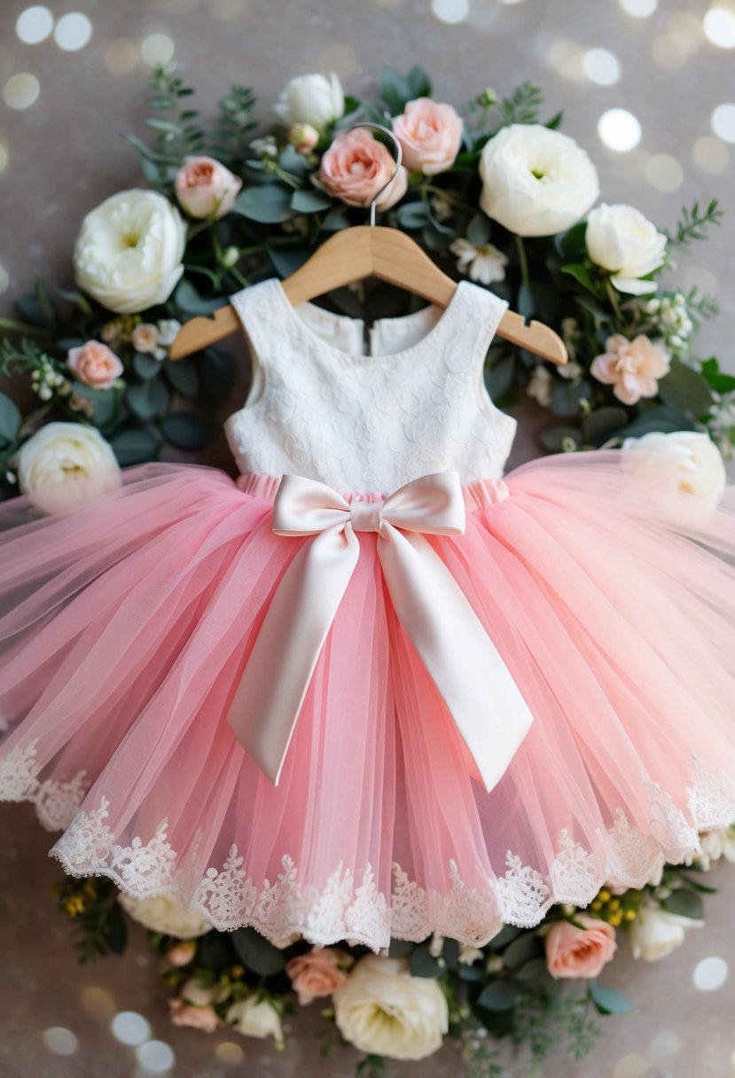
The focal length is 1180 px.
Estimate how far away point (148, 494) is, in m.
0.86
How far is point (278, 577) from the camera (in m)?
0.81
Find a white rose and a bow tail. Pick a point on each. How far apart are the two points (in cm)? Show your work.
White rose: at (130, 251), depth ≈ 89.9 cm
Bow tail: at (456, 652), depth ≈ 76.3 cm
Offset in the image plane ≈ 37.7 cm
Depth offset = 89.9 − 76.3 = 13.6 cm
Straight-line distance = √(offset in the image plane² + depth offset²) = √(37.7² + 13.6²) = 40.1 cm
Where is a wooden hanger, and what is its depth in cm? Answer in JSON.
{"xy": [359, 265], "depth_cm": 89.3}
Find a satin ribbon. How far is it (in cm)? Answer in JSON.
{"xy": [410, 600], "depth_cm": 77.8}
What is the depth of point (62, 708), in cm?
78.0
